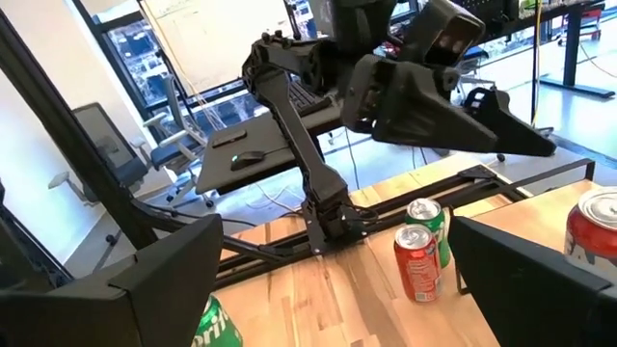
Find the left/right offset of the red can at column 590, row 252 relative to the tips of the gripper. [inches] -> 8.6 right
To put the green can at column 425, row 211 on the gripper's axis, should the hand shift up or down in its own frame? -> down
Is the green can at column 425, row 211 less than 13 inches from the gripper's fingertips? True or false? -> false
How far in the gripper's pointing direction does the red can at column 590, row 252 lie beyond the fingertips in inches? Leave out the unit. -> 4.8
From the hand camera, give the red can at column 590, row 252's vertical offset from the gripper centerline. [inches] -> 3.8 down
